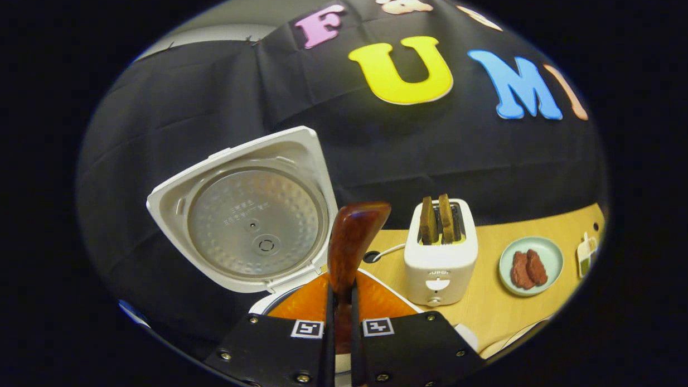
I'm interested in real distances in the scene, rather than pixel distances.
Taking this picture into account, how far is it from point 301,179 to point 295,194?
25mm

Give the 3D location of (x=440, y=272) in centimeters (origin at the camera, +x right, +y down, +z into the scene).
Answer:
(14.0, 12.9, 20.8)

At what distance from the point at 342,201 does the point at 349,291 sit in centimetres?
63.5

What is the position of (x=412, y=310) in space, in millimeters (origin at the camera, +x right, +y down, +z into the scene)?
(40, 75, 75)

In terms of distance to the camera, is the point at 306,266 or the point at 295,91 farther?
the point at 295,91

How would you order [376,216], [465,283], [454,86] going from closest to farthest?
1. [376,216]
2. [465,283]
3. [454,86]

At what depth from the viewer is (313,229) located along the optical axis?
246 mm

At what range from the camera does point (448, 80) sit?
366 mm

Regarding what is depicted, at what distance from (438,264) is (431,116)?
0.469 metres

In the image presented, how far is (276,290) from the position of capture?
0.776ft

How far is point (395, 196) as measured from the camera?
62.5 centimetres

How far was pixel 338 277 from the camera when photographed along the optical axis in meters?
0.100

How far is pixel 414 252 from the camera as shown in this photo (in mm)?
249

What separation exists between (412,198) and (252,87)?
86.1 cm

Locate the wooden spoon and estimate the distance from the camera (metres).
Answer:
(351, 242), 0.088 metres

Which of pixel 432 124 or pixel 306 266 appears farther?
pixel 432 124

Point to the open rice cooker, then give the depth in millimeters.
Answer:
(244, 226), 204 millimeters

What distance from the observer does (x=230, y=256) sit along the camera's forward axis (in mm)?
202

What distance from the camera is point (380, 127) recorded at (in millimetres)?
543

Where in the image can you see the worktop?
[495, 309]

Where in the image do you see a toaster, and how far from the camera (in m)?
(440, 259), 0.213 m
